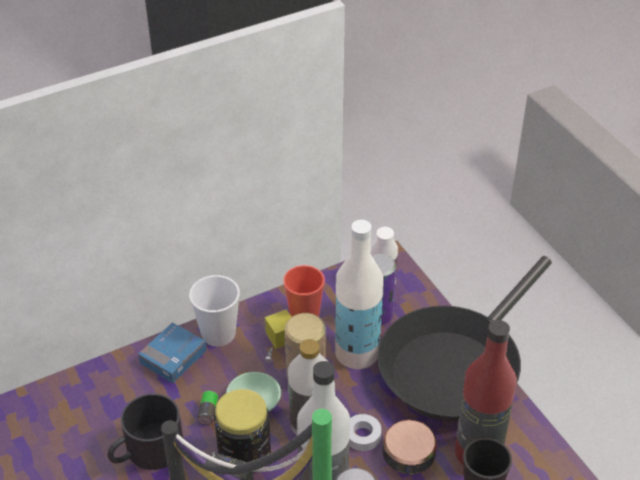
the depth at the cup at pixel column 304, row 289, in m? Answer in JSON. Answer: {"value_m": 1.99}
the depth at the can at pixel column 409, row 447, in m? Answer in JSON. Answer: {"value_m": 1.76}
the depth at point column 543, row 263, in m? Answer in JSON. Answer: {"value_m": 2.00}
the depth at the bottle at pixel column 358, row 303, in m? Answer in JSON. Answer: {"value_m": 1.80}
